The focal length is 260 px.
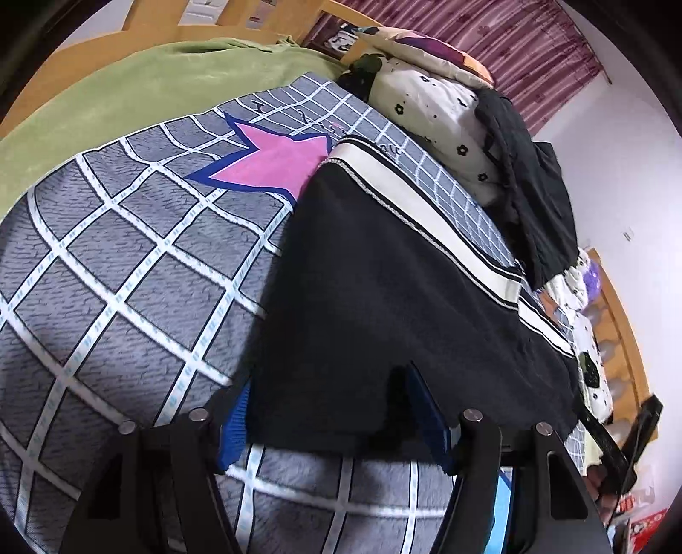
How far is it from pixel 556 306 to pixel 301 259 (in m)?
0.865

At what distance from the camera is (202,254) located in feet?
0.377

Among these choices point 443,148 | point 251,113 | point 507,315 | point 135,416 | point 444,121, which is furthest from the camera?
point 443,148

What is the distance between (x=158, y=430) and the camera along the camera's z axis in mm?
63

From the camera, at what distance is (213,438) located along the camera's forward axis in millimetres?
65

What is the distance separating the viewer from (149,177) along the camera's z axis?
0.111 metres

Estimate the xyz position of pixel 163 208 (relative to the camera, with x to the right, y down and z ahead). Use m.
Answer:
(-0.090, -0.046, 0.111)

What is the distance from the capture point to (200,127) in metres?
0.160

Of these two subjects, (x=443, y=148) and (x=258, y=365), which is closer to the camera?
(x=258, y=365)

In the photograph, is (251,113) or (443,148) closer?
(251,113)

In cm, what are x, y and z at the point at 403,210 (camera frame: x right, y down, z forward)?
(5.6, -7.2, 20.7)

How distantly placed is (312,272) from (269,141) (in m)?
0.151

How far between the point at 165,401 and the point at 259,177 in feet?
0.506

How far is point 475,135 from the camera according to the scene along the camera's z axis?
44.7 cm

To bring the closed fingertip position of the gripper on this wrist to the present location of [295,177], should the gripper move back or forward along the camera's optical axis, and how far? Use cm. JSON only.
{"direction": "forward", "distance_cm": 6.2}

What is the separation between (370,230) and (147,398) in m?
0.158

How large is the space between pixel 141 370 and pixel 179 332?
0.023 metres

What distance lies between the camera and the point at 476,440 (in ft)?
0.200

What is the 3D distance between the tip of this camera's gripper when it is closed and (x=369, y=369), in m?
0.020

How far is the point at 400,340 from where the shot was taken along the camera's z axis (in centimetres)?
13.8

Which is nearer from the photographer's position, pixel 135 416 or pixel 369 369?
pixel 135 416

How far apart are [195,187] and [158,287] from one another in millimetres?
71

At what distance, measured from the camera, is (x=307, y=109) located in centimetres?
29.7

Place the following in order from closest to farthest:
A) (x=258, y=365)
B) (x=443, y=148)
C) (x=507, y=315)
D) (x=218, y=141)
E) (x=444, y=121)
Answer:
1. (x=258, y=365)
2. (x=218, y=141)
3. (x=507, y=315)
4. (x=444, y=121)
5. (x=443, y=148)

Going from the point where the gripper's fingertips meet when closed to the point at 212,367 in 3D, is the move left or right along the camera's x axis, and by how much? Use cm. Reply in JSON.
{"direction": "left", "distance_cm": 4.9}

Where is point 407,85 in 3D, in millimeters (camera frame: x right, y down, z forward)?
(156, -466, 425)

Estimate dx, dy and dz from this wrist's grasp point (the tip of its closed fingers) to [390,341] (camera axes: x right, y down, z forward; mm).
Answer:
(28, -11, 3)
